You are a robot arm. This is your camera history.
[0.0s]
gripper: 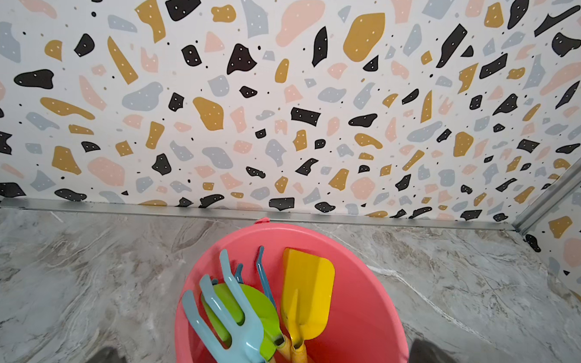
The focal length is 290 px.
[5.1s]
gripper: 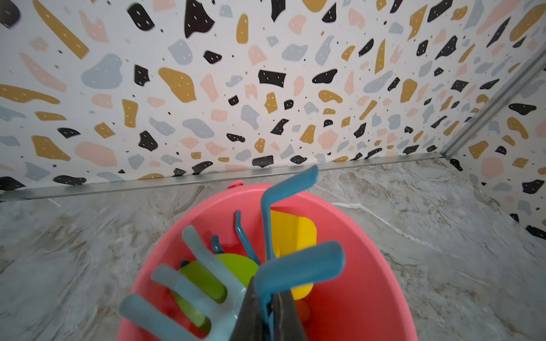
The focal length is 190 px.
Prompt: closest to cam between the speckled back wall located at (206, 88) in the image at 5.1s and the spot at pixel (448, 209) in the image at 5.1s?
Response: speckled back wall located at (206, 88) in the image at 5.1s

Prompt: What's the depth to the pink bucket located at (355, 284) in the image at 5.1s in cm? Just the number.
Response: 19.7

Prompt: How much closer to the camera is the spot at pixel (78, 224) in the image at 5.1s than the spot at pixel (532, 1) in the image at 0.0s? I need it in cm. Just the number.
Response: 13.1

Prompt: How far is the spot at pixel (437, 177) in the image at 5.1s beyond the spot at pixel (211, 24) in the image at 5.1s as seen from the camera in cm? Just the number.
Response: 27.9

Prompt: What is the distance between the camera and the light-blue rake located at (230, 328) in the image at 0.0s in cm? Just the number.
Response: 26.0

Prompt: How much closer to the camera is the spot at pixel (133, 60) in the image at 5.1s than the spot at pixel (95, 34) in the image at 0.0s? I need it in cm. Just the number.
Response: 8.5

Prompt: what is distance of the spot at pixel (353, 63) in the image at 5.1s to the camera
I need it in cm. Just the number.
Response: 36.3

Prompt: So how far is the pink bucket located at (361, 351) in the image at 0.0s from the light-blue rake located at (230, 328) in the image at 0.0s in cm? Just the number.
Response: 15.0

